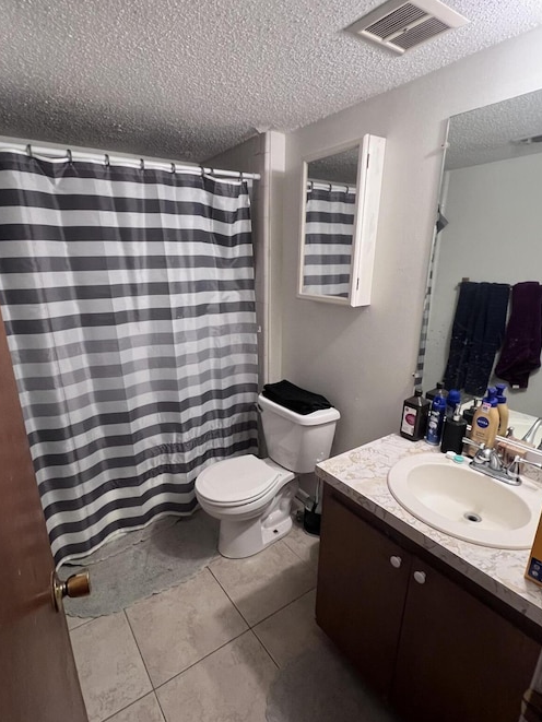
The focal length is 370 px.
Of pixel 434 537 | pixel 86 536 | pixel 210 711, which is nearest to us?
pixel 434 537

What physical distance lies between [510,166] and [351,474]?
112 centimetres

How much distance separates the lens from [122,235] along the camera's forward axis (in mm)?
1710

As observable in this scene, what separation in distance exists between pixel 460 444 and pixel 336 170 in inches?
49.4

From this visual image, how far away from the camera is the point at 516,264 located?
1269mm

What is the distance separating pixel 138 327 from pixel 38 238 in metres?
0.54

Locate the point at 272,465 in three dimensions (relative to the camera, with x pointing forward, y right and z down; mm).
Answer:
(1979, 2, 570)

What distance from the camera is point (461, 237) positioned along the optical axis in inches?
54.7

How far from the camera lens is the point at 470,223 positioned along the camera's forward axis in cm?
136

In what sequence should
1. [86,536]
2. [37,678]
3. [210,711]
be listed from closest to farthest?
[37,678] < [210,711] < [86,536]

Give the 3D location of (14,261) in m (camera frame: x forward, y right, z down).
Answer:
(1.47, -1.04, -0.40)

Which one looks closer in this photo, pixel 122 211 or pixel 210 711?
pixel 210 711

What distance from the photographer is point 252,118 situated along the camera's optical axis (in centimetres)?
176

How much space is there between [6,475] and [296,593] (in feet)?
5.03

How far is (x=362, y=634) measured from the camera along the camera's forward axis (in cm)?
123

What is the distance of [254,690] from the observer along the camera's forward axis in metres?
1.28

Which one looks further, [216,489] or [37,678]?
[216,489]

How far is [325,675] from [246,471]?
2.87ft

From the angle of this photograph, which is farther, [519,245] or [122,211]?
[122,211]

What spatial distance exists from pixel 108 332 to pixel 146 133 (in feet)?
3.35

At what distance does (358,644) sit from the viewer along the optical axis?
125 centimetres

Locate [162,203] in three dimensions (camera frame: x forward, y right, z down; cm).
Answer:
(177, -52, -74)

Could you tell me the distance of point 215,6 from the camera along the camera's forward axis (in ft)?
3.27
